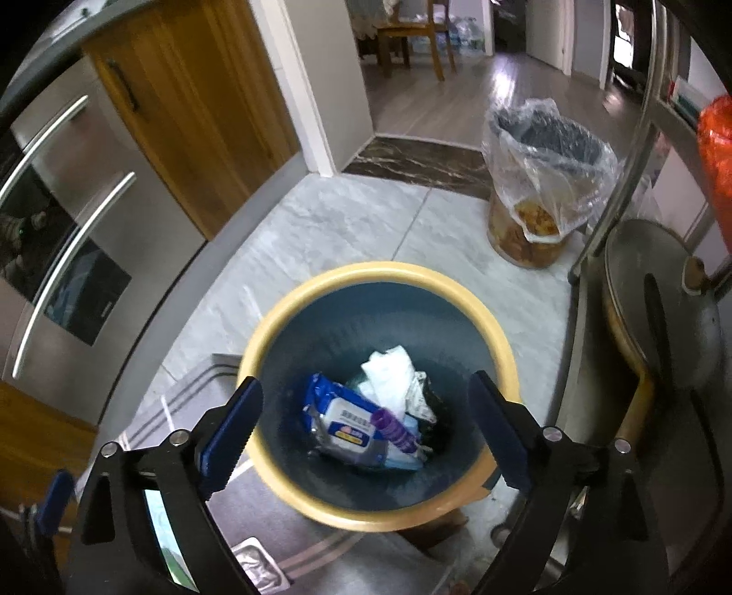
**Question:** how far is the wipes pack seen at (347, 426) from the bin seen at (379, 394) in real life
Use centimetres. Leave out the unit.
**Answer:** 7

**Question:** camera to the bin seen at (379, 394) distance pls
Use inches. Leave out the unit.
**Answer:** 16

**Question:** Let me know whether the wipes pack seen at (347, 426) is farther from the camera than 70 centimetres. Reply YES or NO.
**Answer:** NO.

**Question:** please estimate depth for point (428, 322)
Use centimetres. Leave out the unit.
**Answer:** 33

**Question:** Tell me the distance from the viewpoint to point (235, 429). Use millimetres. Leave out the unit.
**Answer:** 82

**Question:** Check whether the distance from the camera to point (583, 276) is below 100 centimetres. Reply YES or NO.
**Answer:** YES.

